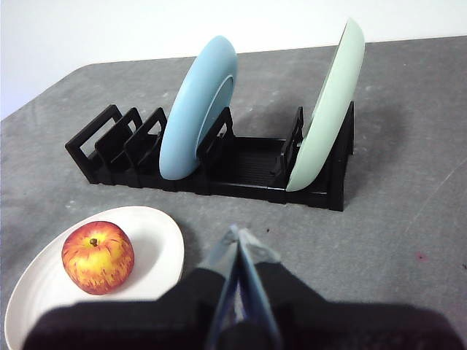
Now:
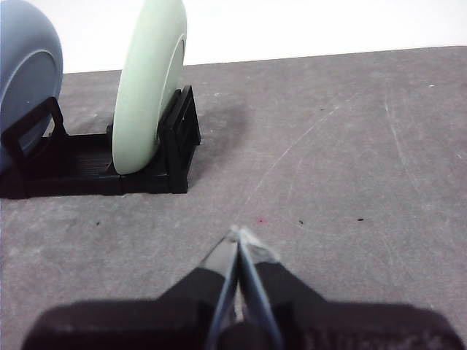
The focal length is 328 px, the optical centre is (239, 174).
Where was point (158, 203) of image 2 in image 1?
[317, 218]
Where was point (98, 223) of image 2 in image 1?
[268, 230]
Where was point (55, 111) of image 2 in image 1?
[228, 118]
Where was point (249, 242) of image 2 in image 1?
on the gripper
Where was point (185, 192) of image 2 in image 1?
[342, 210]
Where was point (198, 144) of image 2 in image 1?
[351, 153]
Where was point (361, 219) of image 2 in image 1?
out of view
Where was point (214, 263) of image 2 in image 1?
on the gripper
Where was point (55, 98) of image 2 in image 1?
[229, 107]
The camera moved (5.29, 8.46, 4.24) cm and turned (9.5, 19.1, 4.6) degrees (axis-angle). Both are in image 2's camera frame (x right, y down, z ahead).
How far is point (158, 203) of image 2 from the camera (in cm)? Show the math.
Same point in image 1: (317, 218)
Lens distortion: small
Corrected for the turn = (317, 218) rotated by (-9.5, -19.1, -4.6) degrees = (212, 272)
Disparity in y = 272 - 203 = 69 px
Pixels from centre = 272 - 174 = 98 px
Depth = (focal length * move down - pixels from centre * move ahead) / disparity = (328 * 8.46 - 98 * 4.24) / 69 = (2774.88 - 415.52) / 69 = 2359.36 / 69 = 34.2 cm
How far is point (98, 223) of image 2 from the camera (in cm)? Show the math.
Same point in image 1: (268, 230)
Lens distortion: small
Corrected for the turn = (268, 230) rotated by (-9.5, -19.1, -4.6) degrees = (163, 293)
Disparity in y = 293 - 223 = 70 px
Pixels from centre = 293 - 174 = 119 px
Depth = (focal length * move down - pixels from centre * move ahead) / disparity = (328 * 8.46 - 119 * 4.24) / 70 = (2774.88 - 504.56) / 70 = 2270.32 / 70 = 32.4 cm
